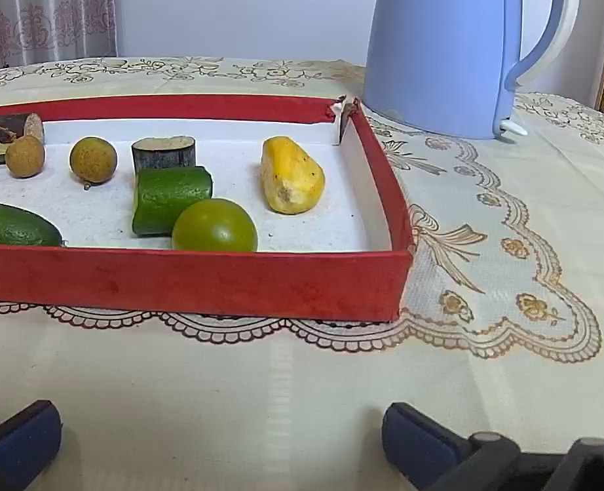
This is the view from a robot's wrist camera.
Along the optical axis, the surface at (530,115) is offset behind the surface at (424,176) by 210 mm.
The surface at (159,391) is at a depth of 158 mm.
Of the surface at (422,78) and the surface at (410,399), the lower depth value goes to the surface at (410,399).
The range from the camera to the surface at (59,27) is 1112 mm.
